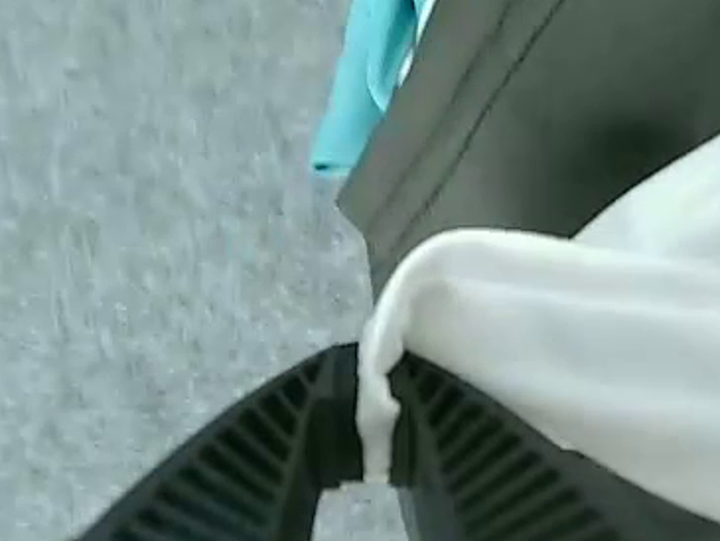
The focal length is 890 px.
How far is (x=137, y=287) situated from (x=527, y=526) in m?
0.207

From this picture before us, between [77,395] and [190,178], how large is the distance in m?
0.082

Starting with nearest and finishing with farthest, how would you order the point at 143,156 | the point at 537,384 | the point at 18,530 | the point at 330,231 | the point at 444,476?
the point at 444,476, the point at 537,384, the point at 330,231, the point at 143,156, the point at 18,530

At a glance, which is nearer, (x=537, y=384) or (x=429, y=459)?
(x=429, y=459)

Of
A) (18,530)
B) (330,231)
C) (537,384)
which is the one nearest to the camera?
(537,384)

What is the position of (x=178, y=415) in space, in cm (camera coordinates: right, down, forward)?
(-5.4, 4.3, 27.6)

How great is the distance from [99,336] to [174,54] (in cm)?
9.1

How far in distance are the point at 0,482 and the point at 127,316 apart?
7.9cm

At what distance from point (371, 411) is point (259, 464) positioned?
2.2 cm

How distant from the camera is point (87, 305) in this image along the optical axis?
0.953 feet

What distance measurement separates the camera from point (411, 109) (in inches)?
6.74

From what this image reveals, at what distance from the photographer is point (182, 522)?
9.6 cm

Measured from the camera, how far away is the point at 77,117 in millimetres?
288

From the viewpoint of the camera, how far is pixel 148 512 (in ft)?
0.319

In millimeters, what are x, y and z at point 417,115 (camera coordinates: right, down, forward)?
(11, -30, 171)

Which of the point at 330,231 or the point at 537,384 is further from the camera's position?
the point at 330,231

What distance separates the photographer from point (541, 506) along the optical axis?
96 millimetres

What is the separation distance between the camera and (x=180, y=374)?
27.5 cm

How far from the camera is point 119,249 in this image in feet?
0.929

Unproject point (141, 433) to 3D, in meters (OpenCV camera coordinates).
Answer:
(-0.067, 0.050, 0.283)

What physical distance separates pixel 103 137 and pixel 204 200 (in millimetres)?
43

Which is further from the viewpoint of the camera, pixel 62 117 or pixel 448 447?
pixel 62 117

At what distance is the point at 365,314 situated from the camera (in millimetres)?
244
